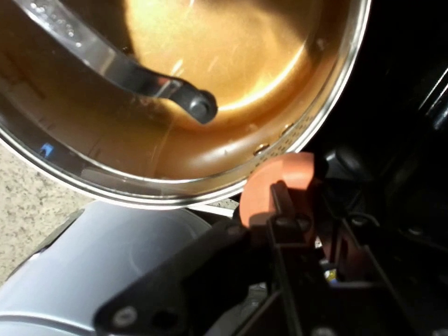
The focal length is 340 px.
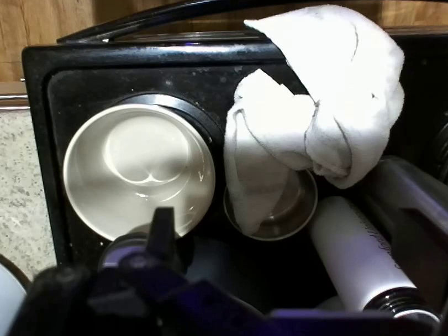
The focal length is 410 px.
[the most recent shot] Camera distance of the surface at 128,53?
Its depth is about 452mm.
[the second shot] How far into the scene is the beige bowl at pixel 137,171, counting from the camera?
About 493mm.
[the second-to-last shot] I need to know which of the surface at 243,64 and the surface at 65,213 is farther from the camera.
Farther: the surface at 65,213
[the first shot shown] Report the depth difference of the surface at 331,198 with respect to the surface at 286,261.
Close to 51mm.
